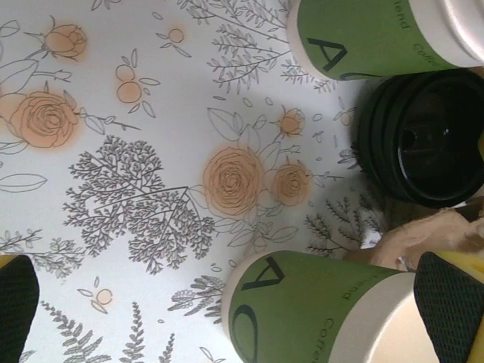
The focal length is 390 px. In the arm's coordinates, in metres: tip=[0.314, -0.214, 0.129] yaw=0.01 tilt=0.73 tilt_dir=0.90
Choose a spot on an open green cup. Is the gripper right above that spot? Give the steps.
Open green cup: pixel (324, 318)
Spot straight below the gripper: (111, 218)
Error right in the picture ≈ 0.058 m
Error up in the picture ≈ -0.033 m
Picture right, in the arm's axes = (cos(yaw), sin(yaw)) = (cos(0.01), sin(0.01)) = (1.000, 0.010)
Picture up, in the arm's axes = (-sin(yaw), cos(yaw)) = (-0.010, 1.000)
Move = error right × picture right + error up × picture up = 0.058 × (1.000, 0.010) + (-0.033) × (-0.010, 1.000) = (0.058, -0.032) m
New position = tip + move = (0.314, -0.214) + (0.058, -0.032) = (0.372, -0.246) m
Distance to move = √(0.058² + (-0.032)²) = 0.066 m
Lined up (within 0.02 m)? 0.066 ≥ 0.02, so no
